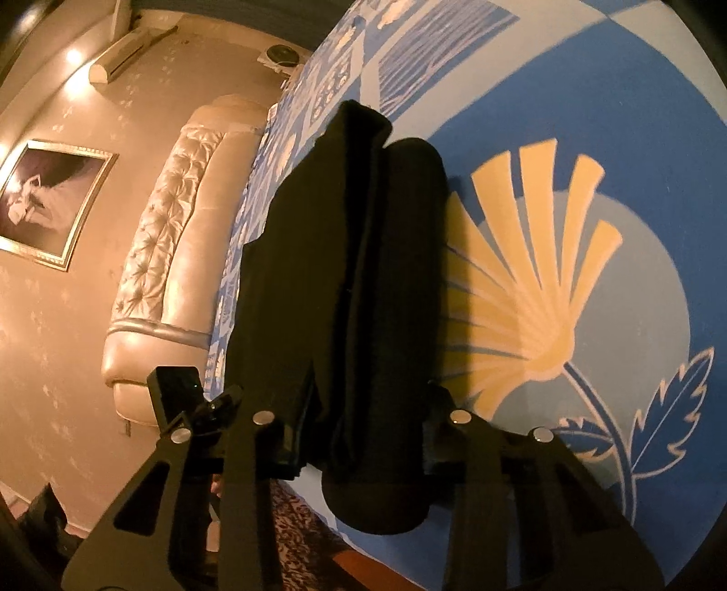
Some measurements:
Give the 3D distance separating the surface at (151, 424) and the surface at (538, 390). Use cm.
Approximately 148.3 centimeters.
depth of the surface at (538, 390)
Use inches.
Somewhere near 3.1 inches.
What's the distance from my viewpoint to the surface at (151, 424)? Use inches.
That's 36.8 inches.
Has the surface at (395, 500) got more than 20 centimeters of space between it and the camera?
no
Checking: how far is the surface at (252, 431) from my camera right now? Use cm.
I'd say 6.8 centimeters.
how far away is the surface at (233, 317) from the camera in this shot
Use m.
0.758 meters.
